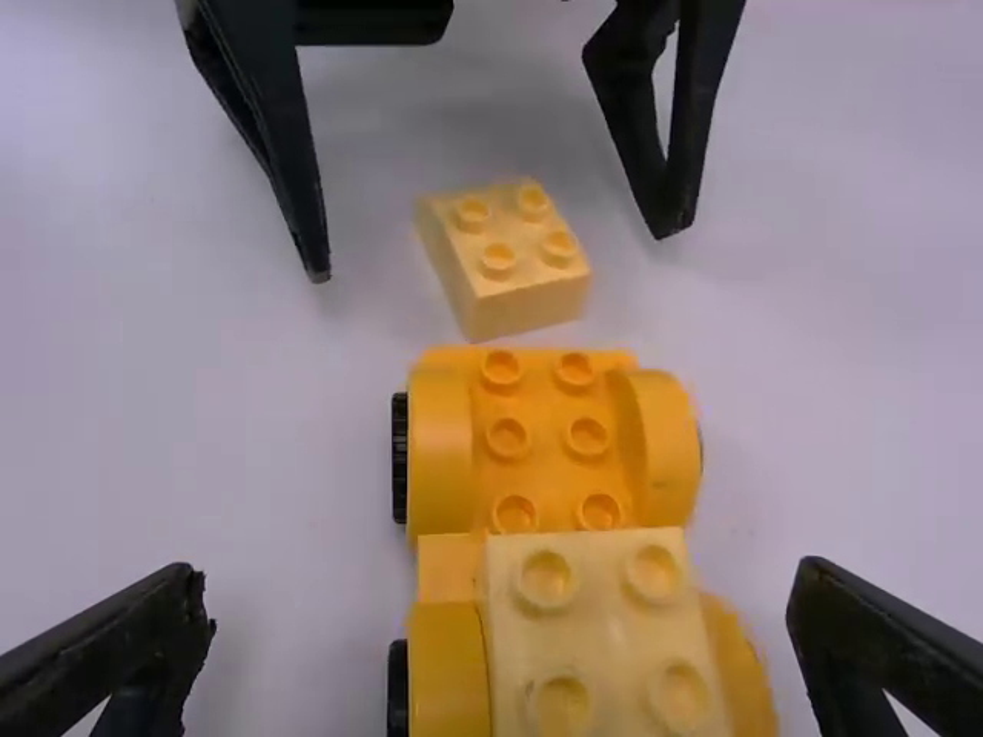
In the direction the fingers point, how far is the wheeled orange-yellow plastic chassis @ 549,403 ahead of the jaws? The along-axis distance from the fingertips to the wheeled orange-yellow plastic chassis @ 549,403 works out to 4.2 centimeters.
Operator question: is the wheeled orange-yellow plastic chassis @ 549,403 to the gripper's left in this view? nope
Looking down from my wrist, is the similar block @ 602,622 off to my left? nope
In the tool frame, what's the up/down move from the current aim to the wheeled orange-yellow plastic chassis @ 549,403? In the gripper's frame, the wheeled orange-yellow plastic chassis @ 549,403 sits relative to its pointing line, up or down, at 1.2 centimeters up.
